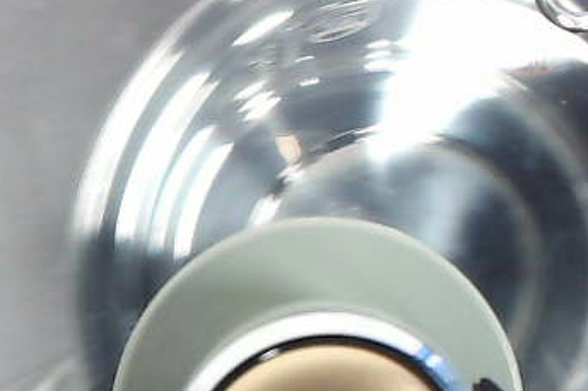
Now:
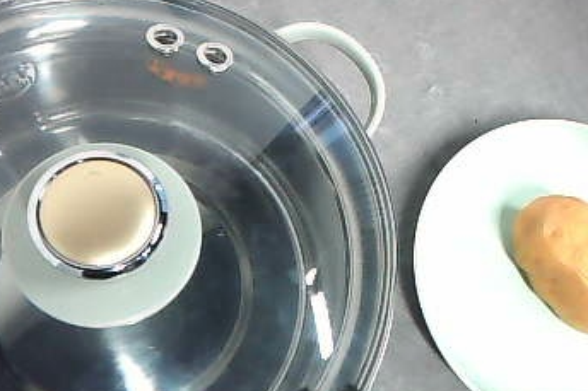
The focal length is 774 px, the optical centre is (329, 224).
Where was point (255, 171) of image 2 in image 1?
[575, 163]
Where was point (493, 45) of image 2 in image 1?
out of view
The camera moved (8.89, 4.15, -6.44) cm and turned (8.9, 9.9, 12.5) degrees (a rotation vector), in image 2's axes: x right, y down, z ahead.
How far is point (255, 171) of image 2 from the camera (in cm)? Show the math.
Same point in image 1: (575, 163)
Lens distortion: small
Without the rotation = (575, 163) rotated by (-8.9, -9.9, -12.5) degrees = (429, 247)
Disparity in x = 429 − 255 = 174 px
Pixels from centre = 429 − 329 = 100 px
Depth = (focal length × move right − pixels from centre × move ahead) / disparity = (774 × 8.89 − 100 × (-6.44)) / 174 = (6880.86 − (-644)) / 174 = 7524.86 / 174 = 43.2 cm
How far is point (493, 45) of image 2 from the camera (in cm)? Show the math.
Same point in image 1: out of view, so can't triangulate
Estimated depth ≈ 55.2 cm
